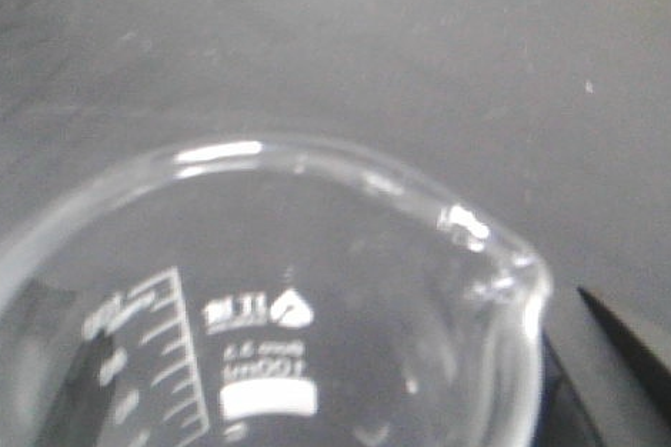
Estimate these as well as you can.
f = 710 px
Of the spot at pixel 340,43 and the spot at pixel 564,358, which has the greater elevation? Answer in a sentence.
The spot at pixel 564,358 is higher.
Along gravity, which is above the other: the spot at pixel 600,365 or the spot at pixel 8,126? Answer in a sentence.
The spot at pixel 600,365 is higher.
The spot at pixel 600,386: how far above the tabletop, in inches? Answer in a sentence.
It's 2.1 inches up.
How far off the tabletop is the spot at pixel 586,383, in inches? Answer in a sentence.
It's 2.1 inches up.
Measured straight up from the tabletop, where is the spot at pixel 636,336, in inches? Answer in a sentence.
Its height is 2.2 inches.
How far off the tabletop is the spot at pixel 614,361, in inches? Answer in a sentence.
Its height is 2.0 inches.
